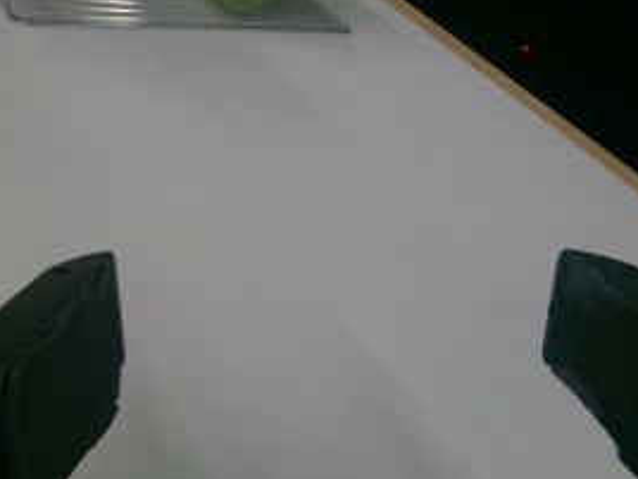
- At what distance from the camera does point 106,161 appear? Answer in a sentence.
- That's 8.4 in.
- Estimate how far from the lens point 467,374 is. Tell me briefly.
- Roughly 8.1 in.
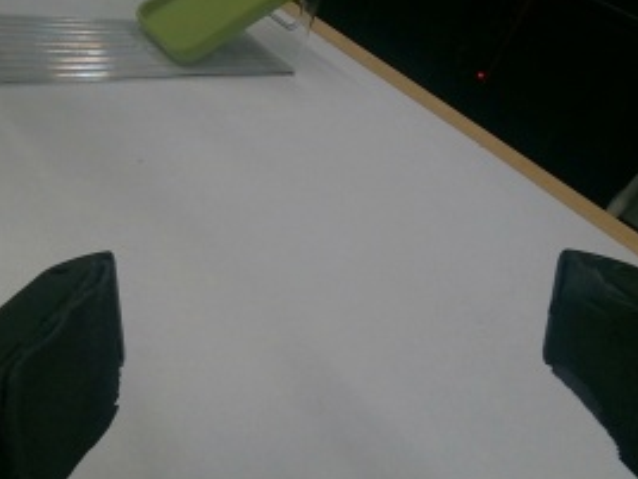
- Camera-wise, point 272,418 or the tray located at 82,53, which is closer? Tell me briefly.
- Should be point 272,418.
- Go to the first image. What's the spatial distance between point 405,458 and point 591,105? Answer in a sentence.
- I get 64.7 in.
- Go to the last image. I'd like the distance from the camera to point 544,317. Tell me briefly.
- 11.7 in or so.
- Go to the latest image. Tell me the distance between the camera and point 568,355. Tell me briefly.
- Maybe 3.7 in.
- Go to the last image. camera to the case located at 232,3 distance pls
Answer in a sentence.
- The camera is 14.6 in from the case located at 232,3.
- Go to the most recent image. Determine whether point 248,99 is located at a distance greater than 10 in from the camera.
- yep
